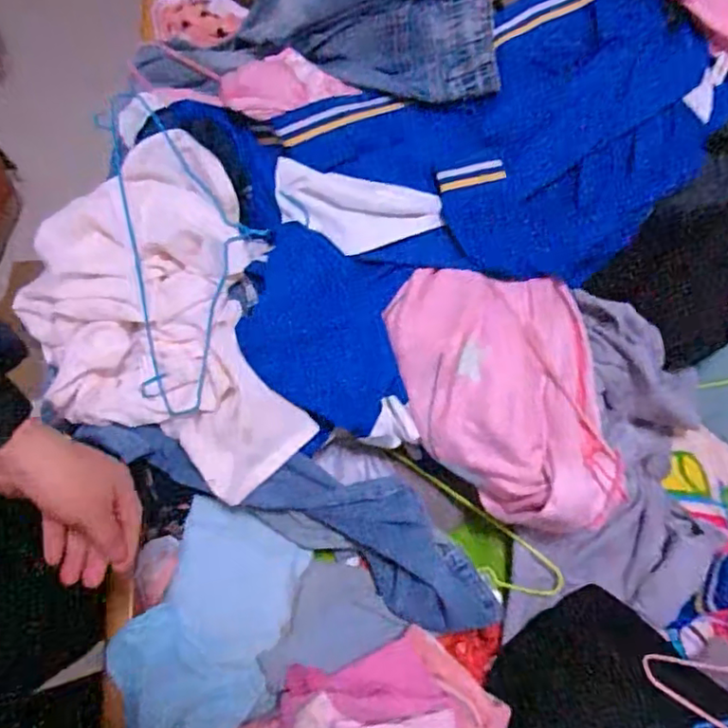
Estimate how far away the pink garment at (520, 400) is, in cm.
63.3
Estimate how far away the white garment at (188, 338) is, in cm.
63.5
